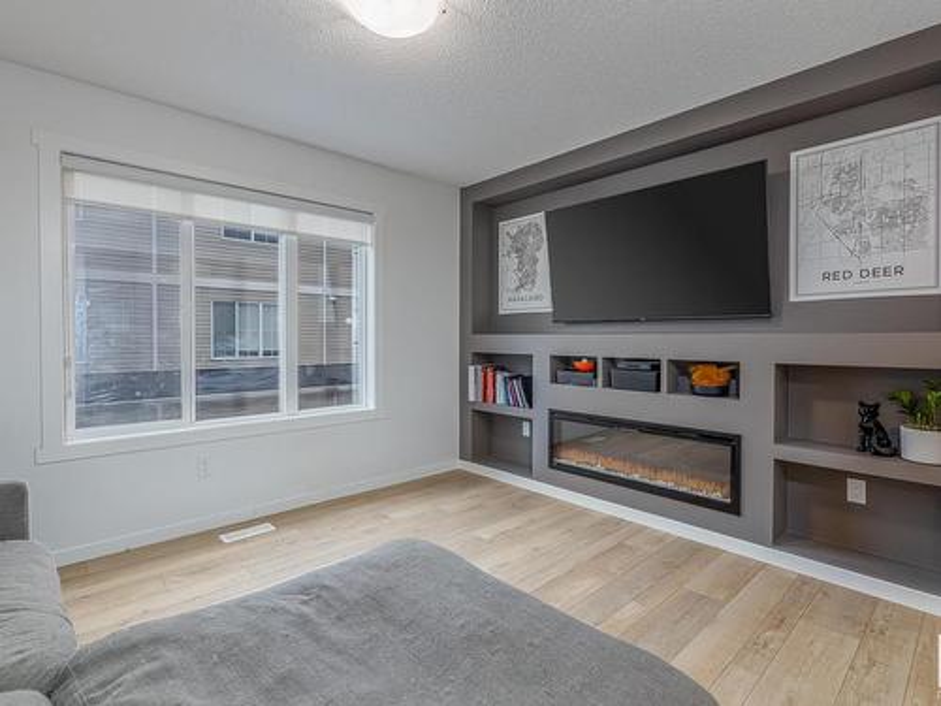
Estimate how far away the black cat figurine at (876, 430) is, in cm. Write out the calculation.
Endpoints: (877, 401), (877, 456)
Real span ≈ 26.6 cm
Apparent span = 456 − 401 = 55 px
Focal length ≈ 490 px
Distance from the camera = focal length × real span / apparent span = 490 × 26.6 / 55 = 237.0 cm
